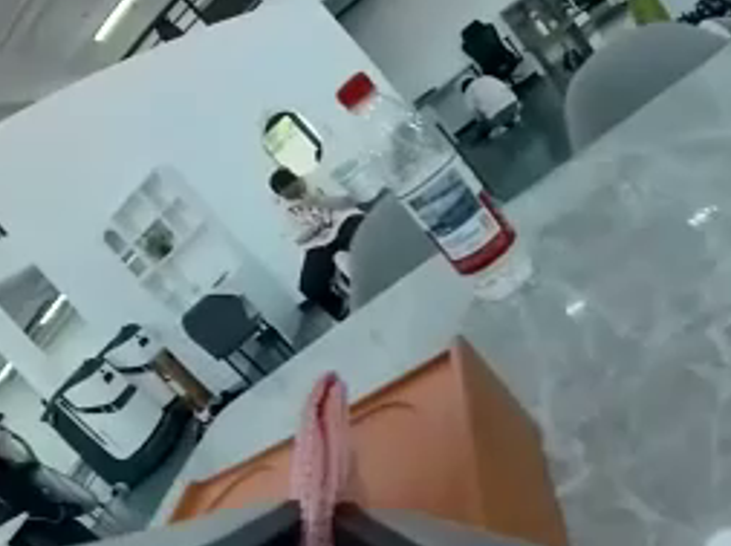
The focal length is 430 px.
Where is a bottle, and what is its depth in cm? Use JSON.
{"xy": [423, 169], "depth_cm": 33.6}
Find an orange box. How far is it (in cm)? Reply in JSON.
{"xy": [440, 440], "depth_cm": 18.2}
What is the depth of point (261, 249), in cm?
365.8
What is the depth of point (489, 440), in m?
0.169
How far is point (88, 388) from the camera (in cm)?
338.1
